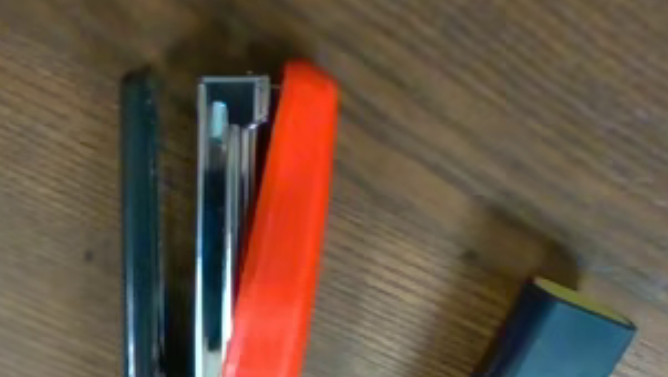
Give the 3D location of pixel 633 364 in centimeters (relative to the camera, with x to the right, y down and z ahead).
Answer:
(6.9, 4.1, 17.7)

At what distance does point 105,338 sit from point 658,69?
0.132 meters

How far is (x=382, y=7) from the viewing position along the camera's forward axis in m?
0.152

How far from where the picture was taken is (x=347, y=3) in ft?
0.494

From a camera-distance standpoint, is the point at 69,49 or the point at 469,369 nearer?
the point at 69,49

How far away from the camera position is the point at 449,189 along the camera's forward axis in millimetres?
161

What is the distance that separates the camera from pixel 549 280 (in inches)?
6.66

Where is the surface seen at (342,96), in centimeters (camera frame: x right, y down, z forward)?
(0.1, -1.9, 15.4)

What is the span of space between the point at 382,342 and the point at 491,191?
0.041 metres

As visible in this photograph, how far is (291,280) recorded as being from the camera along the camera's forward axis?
13.5 centimetres

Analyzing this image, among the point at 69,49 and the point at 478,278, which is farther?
the point at 478,278

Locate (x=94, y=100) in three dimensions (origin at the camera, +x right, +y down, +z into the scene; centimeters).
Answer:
(-5.0, -1.8, 14.5)

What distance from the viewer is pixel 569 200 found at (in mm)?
166

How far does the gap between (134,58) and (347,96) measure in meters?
0.045

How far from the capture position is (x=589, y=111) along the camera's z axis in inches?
6.43

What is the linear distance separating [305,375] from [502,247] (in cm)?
5.3

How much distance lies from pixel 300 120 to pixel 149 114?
0.030m

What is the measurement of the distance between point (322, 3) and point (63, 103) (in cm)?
5.7

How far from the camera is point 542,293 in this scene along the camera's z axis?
0.152 m

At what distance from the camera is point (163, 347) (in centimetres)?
14.4
